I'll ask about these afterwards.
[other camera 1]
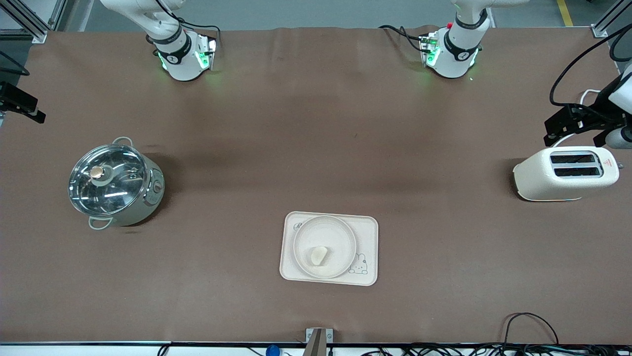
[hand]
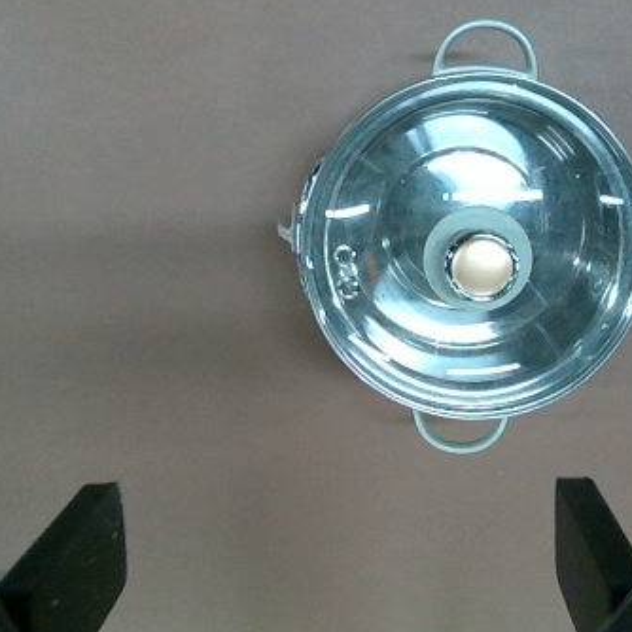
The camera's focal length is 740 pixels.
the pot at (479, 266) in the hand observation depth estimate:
45.2 centimeters
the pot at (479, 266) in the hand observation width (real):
24.3 centimeters
